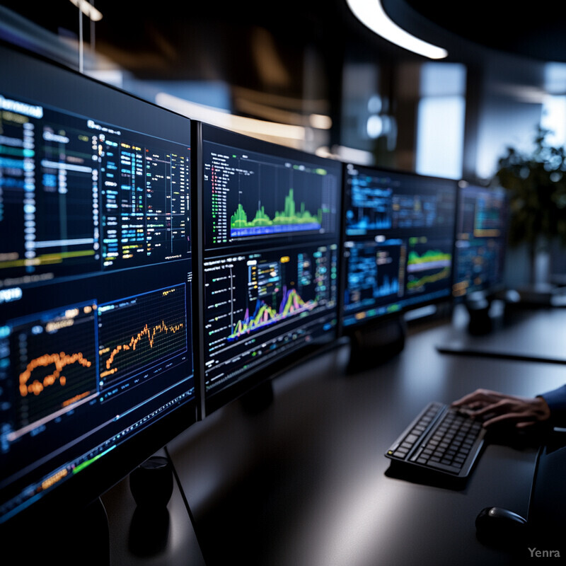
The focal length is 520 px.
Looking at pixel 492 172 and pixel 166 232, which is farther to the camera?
pixel 492 172

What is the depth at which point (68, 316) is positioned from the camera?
22.4 inches

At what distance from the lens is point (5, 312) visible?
486 millimetres

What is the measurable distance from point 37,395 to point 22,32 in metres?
1.10

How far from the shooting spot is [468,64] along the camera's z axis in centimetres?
289

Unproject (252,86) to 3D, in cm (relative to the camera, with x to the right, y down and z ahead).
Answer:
(-13, -86, 230)

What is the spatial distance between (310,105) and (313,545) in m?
2.32

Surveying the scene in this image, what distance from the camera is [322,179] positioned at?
133 cm

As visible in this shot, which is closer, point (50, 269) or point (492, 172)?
point (50, 269)

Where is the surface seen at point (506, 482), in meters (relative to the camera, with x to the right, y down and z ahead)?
(0.39, 0.35, 0.92)

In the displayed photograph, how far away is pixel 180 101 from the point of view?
75.8 inches

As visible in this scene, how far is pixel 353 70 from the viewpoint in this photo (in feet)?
9.14

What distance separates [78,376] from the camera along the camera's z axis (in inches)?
23.4

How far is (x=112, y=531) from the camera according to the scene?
0.76m

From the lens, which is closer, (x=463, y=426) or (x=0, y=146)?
(x=0, y=146)

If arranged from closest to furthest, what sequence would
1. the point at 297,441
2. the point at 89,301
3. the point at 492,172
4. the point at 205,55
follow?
the point at 89,301, the point at 297,441, the point at 205,55, the point at 492,172

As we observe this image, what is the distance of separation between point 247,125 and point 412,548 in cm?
185

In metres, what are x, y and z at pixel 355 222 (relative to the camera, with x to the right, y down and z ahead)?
(0.21, -0.17, 1.51)

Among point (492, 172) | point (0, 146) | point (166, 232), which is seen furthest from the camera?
point (492, 172)

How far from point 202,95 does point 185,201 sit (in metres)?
1.34

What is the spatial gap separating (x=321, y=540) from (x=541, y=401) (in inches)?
27.6

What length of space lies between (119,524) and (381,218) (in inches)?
46.1

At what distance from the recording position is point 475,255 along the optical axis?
2305 millimetres
